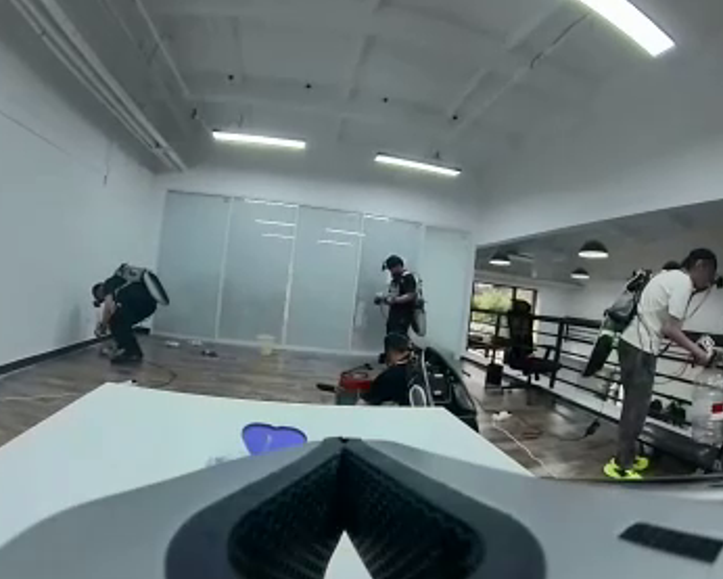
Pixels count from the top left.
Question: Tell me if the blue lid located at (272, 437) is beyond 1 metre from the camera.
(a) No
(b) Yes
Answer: (a) No

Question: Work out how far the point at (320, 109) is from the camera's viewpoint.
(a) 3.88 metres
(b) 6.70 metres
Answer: (a) 3.88 metres

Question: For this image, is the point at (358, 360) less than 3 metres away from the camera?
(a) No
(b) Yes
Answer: (a) No

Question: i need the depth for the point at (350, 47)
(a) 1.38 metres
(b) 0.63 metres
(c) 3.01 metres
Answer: (c) 3.01 metres

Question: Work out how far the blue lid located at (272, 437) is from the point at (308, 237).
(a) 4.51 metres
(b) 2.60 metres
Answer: (a) 4.51 metres

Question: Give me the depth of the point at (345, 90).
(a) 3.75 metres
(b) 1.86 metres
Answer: (a) 3.75 metres

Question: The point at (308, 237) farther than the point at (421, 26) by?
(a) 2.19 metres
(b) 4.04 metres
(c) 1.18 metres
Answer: (a) 2.19 metres

